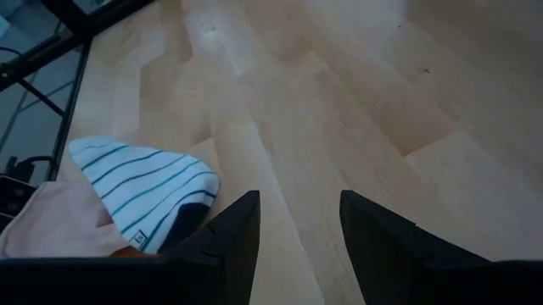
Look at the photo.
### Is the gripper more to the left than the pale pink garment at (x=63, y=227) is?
no

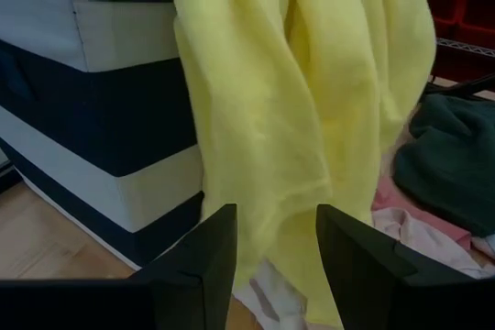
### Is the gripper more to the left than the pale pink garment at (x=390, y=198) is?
yes

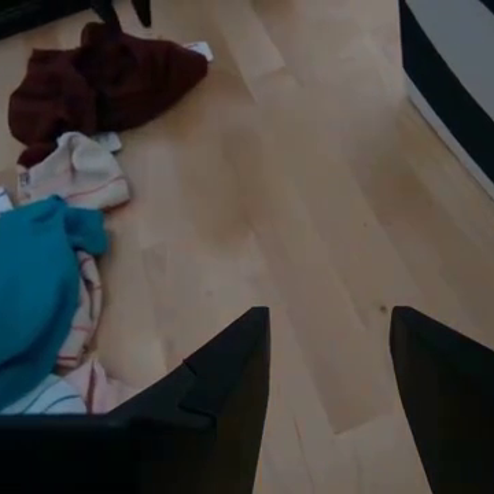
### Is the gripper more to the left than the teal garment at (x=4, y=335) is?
no

